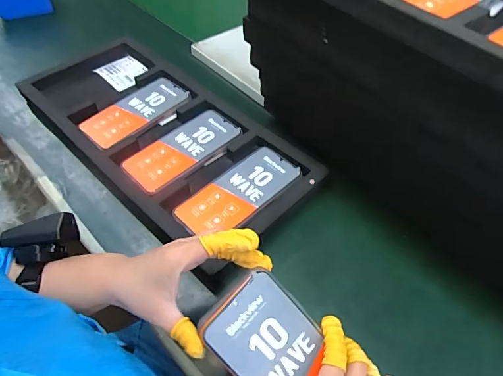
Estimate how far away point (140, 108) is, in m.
0.584
